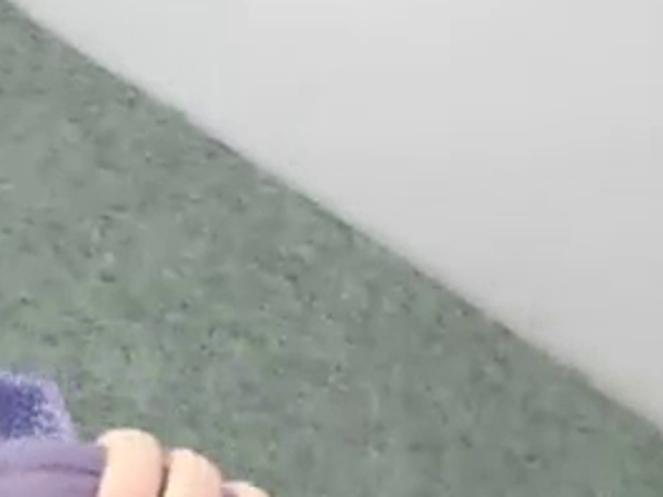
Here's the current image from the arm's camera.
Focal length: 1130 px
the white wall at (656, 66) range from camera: 42.0 cm
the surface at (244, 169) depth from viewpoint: 49.0 cm
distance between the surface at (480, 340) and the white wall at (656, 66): 12.9 cm
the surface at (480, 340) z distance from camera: 47.1 cm
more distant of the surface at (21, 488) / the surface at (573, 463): The surface at (573, 463)
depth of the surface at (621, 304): 48.1 cm
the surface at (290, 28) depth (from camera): 47.2 cm
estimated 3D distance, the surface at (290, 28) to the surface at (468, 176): 9.4 cm
